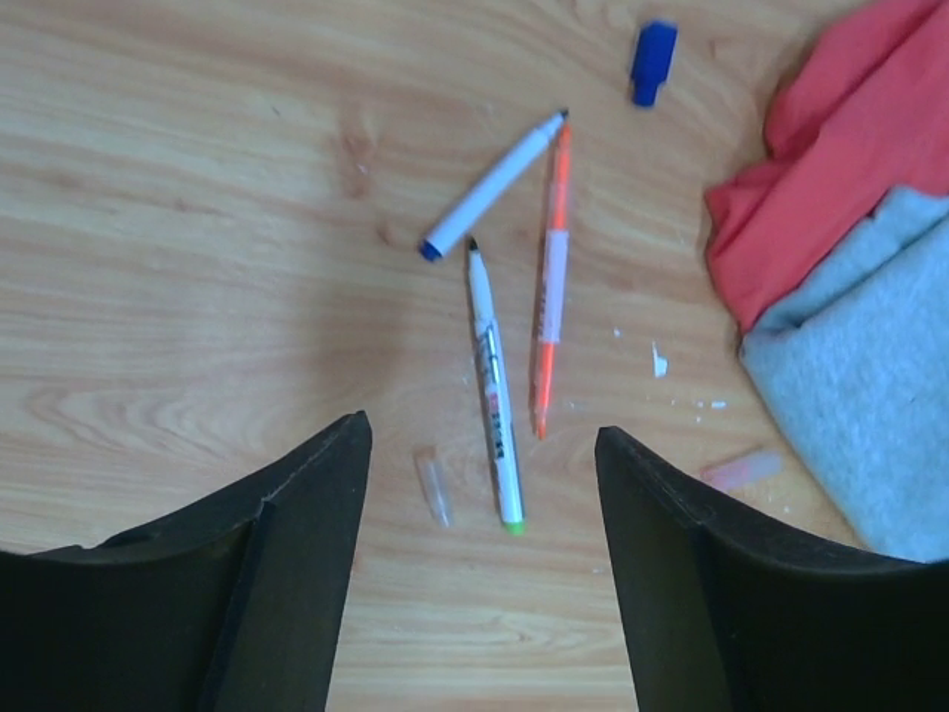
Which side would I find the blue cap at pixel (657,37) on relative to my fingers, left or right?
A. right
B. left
A.
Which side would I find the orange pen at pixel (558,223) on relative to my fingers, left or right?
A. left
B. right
B.
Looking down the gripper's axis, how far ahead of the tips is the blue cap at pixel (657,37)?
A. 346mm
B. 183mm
B.
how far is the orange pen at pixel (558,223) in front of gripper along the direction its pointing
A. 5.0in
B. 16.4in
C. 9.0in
A.
